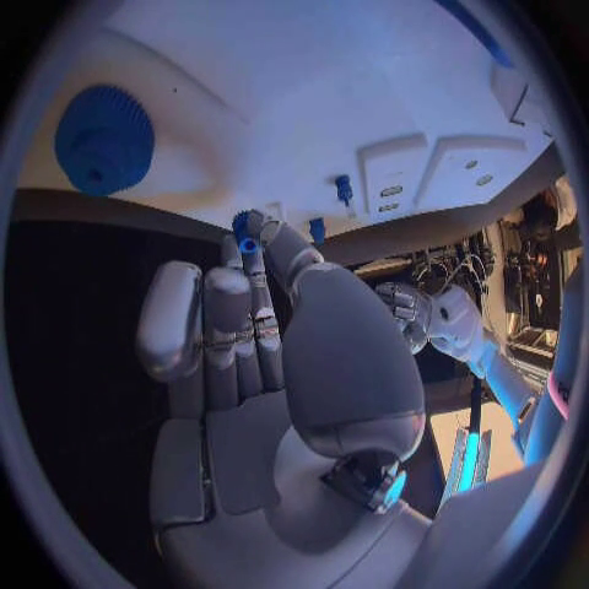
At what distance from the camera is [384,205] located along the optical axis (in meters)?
0.17

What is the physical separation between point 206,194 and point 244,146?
5.8 centimetres

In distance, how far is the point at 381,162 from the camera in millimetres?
98

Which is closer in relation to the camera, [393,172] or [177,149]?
[177,149]

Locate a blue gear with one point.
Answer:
(104, 138)

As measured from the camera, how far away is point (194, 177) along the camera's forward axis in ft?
0.33

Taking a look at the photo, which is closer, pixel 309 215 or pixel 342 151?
pixel 342 151

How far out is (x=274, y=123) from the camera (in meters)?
0.07

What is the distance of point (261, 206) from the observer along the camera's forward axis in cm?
16.3

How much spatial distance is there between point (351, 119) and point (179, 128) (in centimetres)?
9.6

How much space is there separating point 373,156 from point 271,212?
0.12m

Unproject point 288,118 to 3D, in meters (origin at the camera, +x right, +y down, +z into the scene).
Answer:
(-0.001, -0.076, 0.071)

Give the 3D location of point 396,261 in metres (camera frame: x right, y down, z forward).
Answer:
(0.905, -0.216, 1.227)

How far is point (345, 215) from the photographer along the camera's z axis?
20.4cm

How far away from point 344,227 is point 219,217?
185 mm

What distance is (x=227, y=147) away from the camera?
3.30 inches

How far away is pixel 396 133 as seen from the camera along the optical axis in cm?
7.6

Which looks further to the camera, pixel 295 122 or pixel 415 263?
pixel 415 263
